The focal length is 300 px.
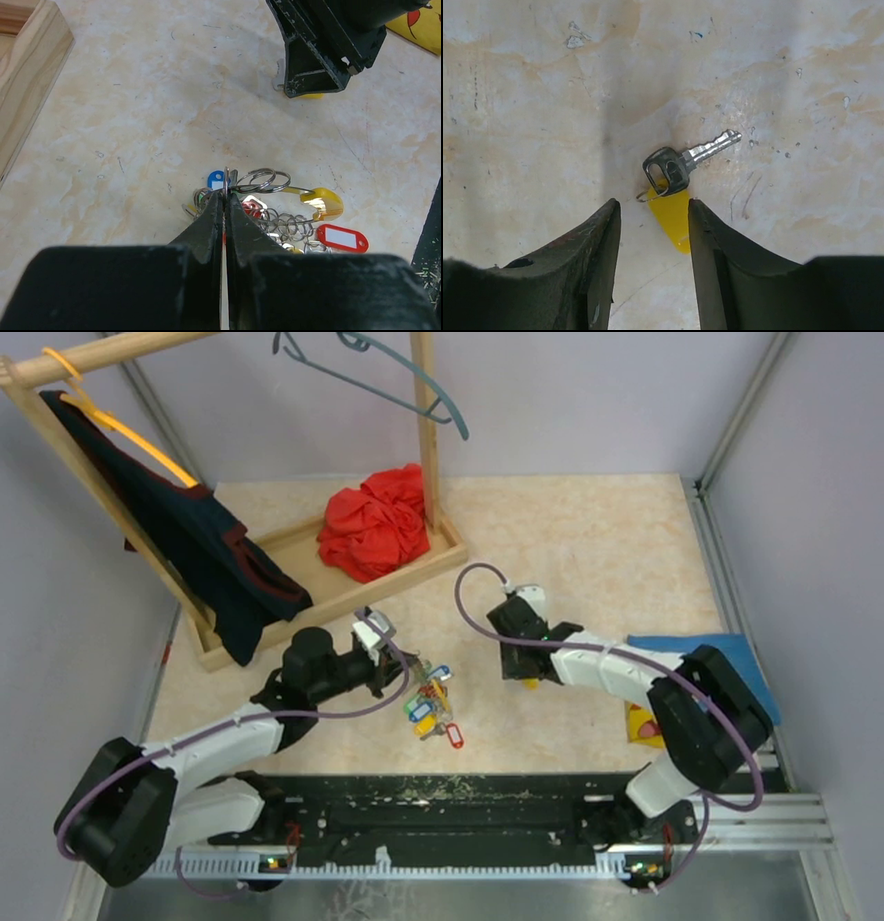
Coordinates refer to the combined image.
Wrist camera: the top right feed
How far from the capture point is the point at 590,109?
15.2 cm

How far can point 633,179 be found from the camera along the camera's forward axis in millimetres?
163

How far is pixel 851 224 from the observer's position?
174mm

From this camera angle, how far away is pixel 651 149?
158 mm

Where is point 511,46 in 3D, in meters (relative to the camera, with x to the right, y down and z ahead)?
(-0.072, -0.056, 0.142)

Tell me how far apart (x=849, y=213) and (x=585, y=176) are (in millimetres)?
151

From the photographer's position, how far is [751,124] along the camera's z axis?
0.511ft

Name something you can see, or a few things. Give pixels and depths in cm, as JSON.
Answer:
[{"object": "yellow tag", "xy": [674, 215], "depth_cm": 16.8}, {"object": "single loose key", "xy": [682, 163], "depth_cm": 16.0}]

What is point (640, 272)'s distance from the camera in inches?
7.10

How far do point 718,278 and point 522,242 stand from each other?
0.136m

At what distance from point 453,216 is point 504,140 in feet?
0.182

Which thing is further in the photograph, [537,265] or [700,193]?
[700,193]

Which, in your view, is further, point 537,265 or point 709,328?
point 709,328

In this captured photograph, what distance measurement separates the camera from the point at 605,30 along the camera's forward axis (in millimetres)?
141

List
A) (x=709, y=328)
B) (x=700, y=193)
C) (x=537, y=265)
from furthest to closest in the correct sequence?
(x=700, y=193) > (x=709, y=328) > (x=537, y=265)

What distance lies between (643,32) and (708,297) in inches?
4.59

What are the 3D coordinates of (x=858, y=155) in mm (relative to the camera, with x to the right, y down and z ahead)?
(106, -5, 162)

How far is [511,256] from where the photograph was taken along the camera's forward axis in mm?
175
